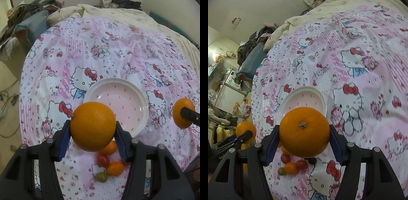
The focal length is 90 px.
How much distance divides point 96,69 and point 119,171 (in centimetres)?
33.5

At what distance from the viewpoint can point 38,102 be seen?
25.2 centimetres

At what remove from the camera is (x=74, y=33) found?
0.412 meters

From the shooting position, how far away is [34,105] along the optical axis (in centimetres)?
25.5

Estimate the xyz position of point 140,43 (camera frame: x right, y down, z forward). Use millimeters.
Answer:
(242, -321, 442)

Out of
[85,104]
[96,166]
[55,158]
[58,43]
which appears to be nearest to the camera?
[55,158]

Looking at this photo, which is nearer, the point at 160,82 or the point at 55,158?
the point at 55,158

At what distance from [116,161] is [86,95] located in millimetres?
202

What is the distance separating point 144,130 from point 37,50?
1.590 feet

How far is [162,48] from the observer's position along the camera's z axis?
1.570 feet

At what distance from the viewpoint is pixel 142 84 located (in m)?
0.331

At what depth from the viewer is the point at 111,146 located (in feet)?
0.685

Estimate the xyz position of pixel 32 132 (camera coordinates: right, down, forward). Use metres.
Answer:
(-0.207, 0.102, 0.226)

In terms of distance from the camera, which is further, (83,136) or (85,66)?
(85,66)

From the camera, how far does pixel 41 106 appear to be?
0.243 m

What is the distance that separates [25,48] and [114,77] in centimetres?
40.6

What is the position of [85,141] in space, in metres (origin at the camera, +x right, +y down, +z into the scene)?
(-0.015, 0.044, 0.092)

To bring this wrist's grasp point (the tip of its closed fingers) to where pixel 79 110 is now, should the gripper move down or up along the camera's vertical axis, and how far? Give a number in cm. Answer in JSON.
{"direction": "up", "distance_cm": 2.1}

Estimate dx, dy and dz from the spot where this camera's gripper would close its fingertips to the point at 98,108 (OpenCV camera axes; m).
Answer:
(0.010, -0.024, -0.027)

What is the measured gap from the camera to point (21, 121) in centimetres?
23.2

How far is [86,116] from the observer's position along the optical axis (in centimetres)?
9.5

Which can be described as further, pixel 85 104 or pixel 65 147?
pixel 85 104

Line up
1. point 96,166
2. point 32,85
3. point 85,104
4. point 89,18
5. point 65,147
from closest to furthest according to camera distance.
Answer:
point 65,147
point 85,104
point 96,166
point 32,85
point 89,18

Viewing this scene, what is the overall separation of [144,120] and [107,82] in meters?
0.166

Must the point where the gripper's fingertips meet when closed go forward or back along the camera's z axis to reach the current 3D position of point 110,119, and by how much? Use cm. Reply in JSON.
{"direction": "back", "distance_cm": 3.0}

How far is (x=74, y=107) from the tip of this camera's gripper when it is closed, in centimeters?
14.5

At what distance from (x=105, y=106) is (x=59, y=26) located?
1.662ft
